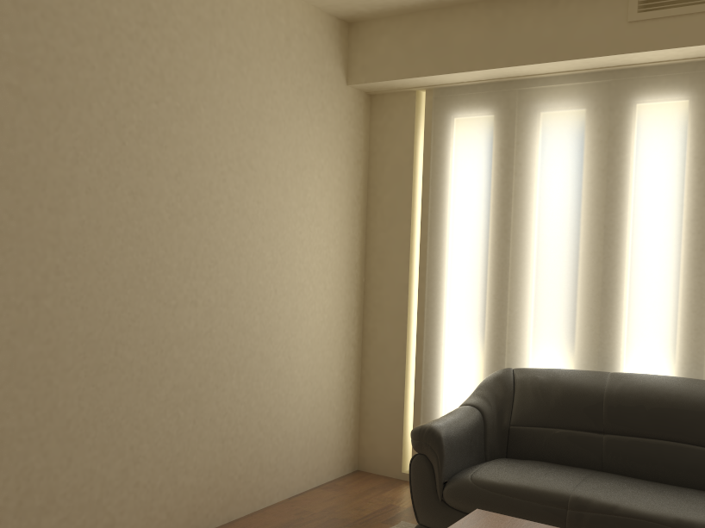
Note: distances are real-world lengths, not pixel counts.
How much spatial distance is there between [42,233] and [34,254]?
0.10 meters

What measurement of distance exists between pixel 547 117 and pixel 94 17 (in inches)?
103

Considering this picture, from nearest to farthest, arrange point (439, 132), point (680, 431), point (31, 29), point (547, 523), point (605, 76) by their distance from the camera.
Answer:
point (31, 29) < point (547, 523) < point (680, 431) < point (605, 76) < point (439, 132)

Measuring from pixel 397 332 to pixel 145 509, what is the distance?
2113mm

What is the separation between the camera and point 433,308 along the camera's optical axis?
498 centimetres

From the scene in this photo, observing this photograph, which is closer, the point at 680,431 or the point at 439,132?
the point at 680,431

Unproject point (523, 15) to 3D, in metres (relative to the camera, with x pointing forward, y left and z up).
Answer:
(4.38, -0.96, 1.40)

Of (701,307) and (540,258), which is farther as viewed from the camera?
(540,258)

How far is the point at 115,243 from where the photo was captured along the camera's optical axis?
11.3ft

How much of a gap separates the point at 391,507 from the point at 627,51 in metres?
2.87

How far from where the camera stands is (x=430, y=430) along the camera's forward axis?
3.85 m

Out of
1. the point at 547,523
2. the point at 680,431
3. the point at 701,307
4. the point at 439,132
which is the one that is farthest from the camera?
the point at 439,132

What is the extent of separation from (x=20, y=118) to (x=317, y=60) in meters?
2.14

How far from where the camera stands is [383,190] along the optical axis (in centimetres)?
521

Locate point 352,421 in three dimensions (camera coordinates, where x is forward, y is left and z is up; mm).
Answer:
(5221, 3, -1082)

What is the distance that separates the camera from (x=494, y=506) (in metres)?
3.63

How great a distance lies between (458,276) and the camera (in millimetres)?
4883

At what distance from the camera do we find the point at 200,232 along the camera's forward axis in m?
3.91

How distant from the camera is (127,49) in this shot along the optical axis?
3.47 metres

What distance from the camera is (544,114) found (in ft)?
15.1

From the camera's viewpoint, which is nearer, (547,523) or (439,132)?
(547,523)

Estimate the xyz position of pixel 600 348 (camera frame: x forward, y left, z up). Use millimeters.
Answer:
(4409, -1416, -484)

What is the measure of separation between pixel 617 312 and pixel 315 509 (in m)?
2.07
